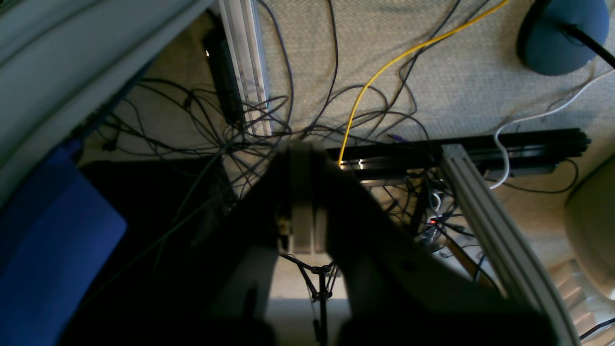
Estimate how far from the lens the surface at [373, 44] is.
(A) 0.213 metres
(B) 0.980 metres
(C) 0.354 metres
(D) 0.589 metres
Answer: (D) 0.589 metres
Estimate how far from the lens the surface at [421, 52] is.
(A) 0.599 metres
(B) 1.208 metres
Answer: (A) 0.599 metres
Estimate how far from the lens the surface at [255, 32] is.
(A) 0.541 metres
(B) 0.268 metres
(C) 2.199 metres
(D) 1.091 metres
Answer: (A) 0.541 metres
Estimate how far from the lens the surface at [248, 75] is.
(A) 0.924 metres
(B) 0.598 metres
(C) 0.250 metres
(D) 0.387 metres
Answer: (B) 0.598 metres
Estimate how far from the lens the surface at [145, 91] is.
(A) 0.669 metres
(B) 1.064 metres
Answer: (A) 0.669 metres
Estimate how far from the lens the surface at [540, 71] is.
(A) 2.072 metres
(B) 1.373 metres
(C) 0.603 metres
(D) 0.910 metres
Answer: (C) 0.603 metres
